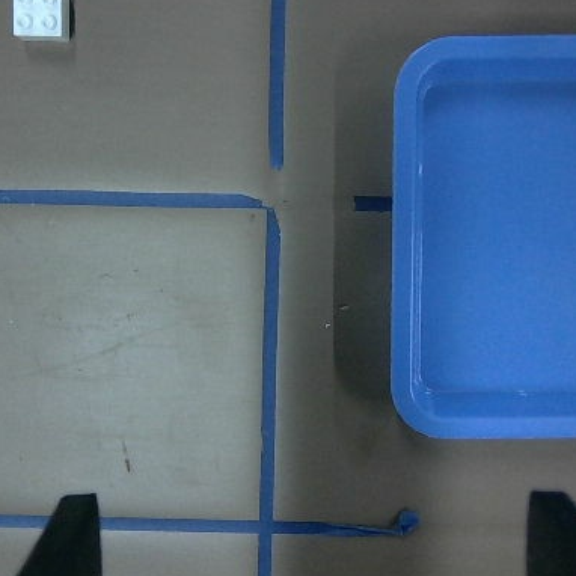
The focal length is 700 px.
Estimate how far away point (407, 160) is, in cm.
45.4
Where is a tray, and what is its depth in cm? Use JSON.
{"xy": [409, 263], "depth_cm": 46.2}
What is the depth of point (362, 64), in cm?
48.1
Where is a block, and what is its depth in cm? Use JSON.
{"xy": [41, 11], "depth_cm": 46.5}
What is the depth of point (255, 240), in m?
0.49
